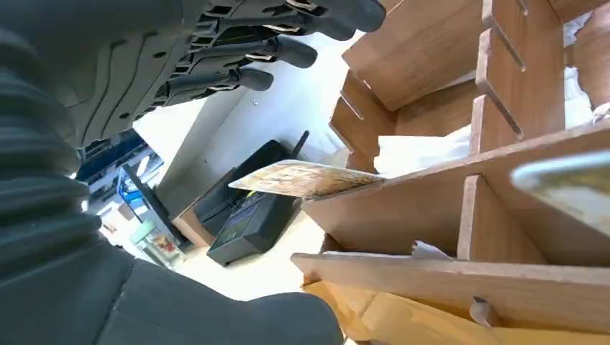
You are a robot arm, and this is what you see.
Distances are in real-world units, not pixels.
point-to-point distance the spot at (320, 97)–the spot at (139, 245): 61 cm
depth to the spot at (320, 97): 62 cm
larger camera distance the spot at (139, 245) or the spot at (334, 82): the spot at (139, 245)
